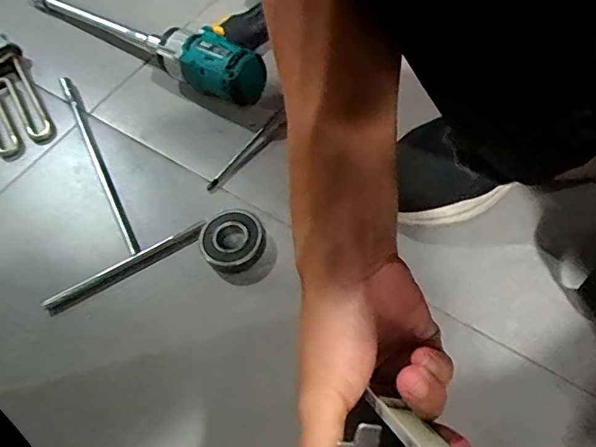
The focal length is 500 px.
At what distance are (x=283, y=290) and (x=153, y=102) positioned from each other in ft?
0.94

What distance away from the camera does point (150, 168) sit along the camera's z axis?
0.54m

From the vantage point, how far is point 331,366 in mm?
219

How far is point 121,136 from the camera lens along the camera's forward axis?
1.866ft

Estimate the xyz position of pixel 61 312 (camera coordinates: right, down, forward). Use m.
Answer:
(-0.218, 0.083, 0.470)

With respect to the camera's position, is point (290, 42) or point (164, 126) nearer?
point (290, 42)

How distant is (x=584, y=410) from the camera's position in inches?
14.61

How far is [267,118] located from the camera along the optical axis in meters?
0.55

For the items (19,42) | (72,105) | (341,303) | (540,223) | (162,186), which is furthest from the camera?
(19,42)

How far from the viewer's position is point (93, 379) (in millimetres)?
434

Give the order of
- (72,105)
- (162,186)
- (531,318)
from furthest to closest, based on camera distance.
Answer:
1. (72,105)
2. (162,186)
3. (531,318)

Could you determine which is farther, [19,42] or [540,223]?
[19,42]

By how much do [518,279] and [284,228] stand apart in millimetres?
221

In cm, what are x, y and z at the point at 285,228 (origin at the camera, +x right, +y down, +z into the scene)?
(-1.2, 0.5, 48.5)

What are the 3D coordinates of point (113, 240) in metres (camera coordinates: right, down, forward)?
(-0.179, 0.016, 0.492)

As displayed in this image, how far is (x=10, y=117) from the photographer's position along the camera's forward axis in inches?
23.78

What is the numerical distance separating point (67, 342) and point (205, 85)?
29.8 centimetres

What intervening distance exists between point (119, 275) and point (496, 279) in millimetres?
346

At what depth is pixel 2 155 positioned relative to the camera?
1.847 feet

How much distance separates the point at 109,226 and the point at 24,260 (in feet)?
0.28

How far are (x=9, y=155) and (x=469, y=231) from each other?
500mm

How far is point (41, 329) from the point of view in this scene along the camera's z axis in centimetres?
46.6
